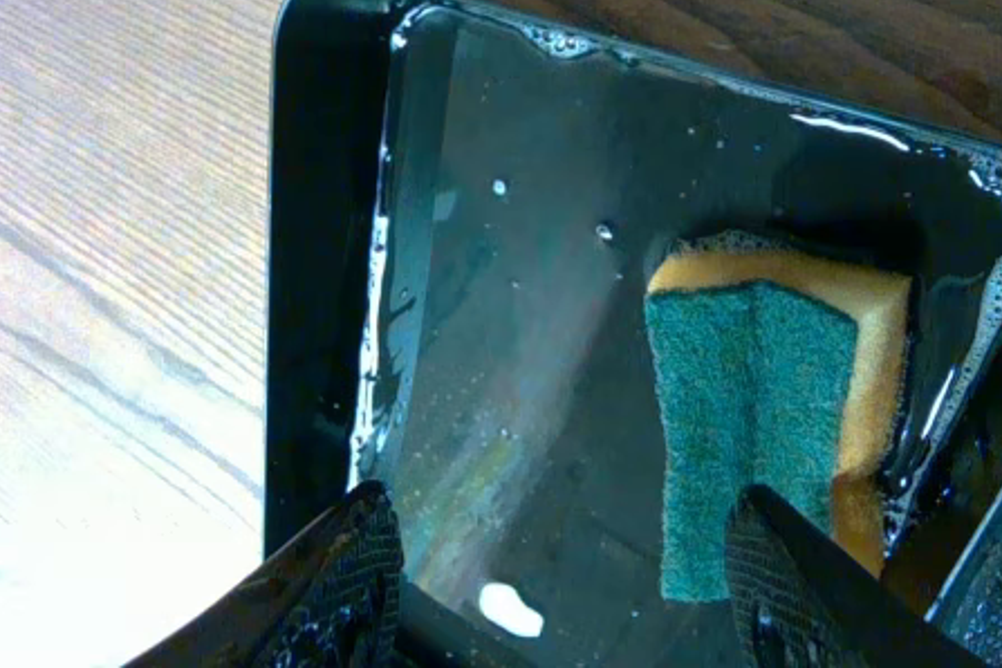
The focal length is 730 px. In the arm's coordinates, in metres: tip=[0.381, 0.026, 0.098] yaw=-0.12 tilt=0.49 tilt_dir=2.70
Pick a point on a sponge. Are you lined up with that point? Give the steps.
Sponge: at (772, 319)
Going straight down, the gripper lands at: (707, 336)
Error right in the image ≈ 0.012 m
Error up in the image ≈ 0.006 m
Image right, in the arm's axes = (cos(yaw), sin(yaw)) = (cos(-0.12), sin(-0.12)) = (0.993, -0.120)
Image up, in the arm's axes = (-sin(yaw), cos(yaw)) = (0.120, 0.993)
Move = error right × image right + error up × image up = 0.012 × (0.993, -0.120) + 0.006 × (0.120, 0.993) = (0.013, 0.005) m
New position = tip + move = (0.381, 0.026) + (0.013, 0.005) = (0.394, 0.031) m
Distance to move = √(0.013² + 0.005²) = 0.014 m
Lined up (within 0.02 m)? 0.014 < 0.02, so yes
